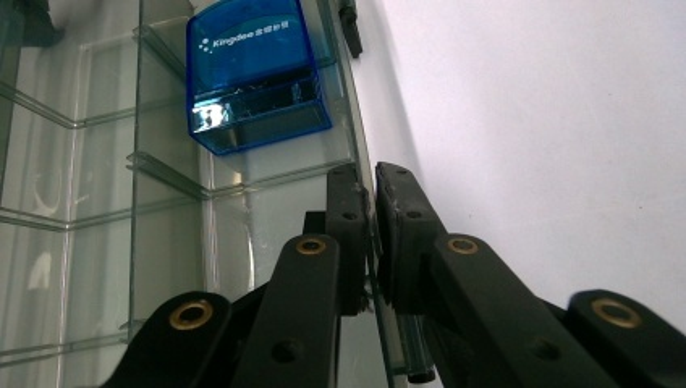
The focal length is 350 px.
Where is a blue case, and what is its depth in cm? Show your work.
Location: (256, 105)
Endpoints: (188, 86), (312, 55)
Apparent size = √((312 - 188)² + (86 - 55)²) = 128 px
Real size ≈ 4.8 cm
Distance = focal length × real size / apparent size = 350 × 4.8 / 128 = 13.1 cm
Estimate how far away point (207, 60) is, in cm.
13.3
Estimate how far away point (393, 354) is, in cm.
7.3
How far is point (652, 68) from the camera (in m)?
0.125
